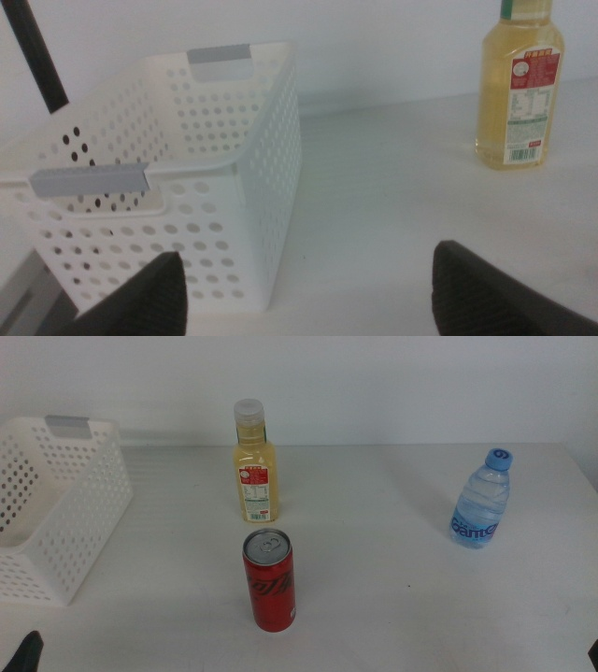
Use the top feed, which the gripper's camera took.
From the hand's current position, the dustbin at 188,188 is to the left.
The side of the gripper that the juice bottle at 521,89 is on is the right.
The approach-axis offset between the TCP and the dustbin at 188,188 is 12.4 cm.
The forward distance from the fingertips along the gripper's pointing direction to the juice bottle at 521,89 is 28.6 cm.
